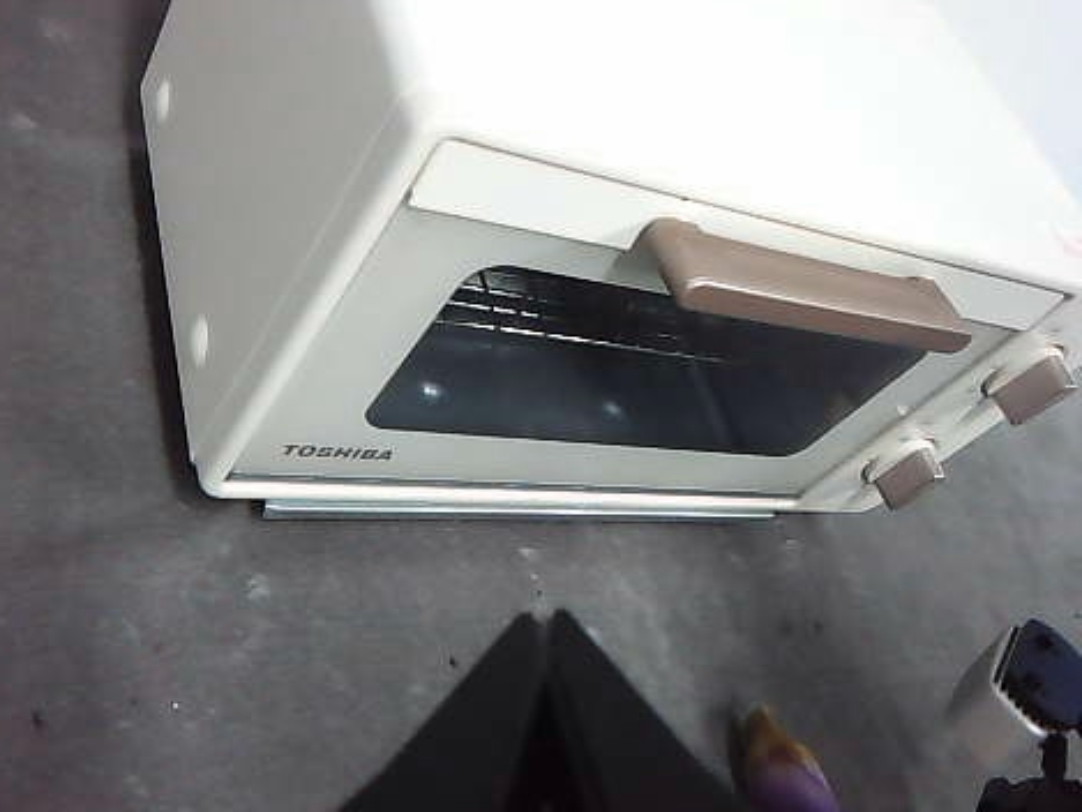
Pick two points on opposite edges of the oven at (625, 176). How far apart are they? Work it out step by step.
Physical size ≈ 38.6 cm
Edges: (153, 176), (1055, 176)
Size in the image = 1055 - 153 = 902 px
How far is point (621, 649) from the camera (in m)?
0.453
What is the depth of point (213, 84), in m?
0.373
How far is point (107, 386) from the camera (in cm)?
39.3
